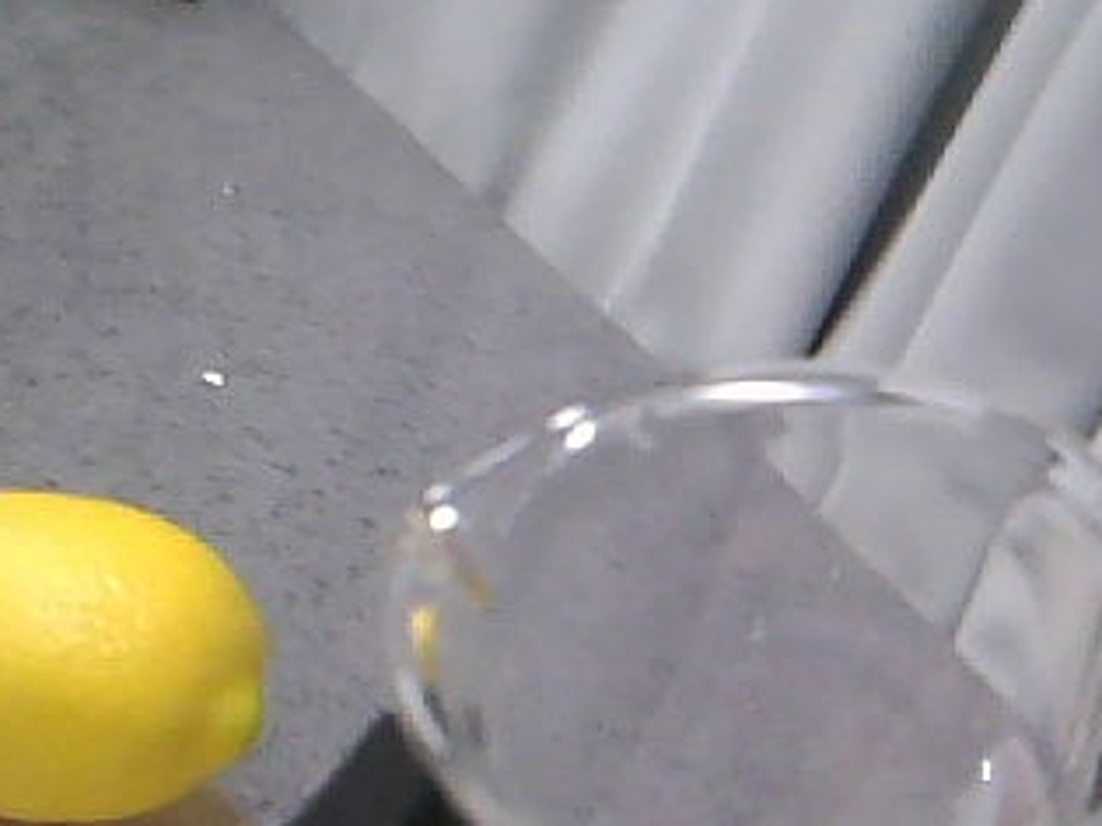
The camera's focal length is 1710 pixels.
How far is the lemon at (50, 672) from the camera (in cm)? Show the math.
Physical size ≈ 6.4 cm
Edge pixels: (50, 495), (50, 820)
Size in pixels = 820 - 495 = 325 px
Depth = focal length × physical size / size in pixels = 1710 × 6.4 / 325 = 33.7 cm
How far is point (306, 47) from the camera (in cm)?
84.9
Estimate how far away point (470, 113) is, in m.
0.800
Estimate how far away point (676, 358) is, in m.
0.734
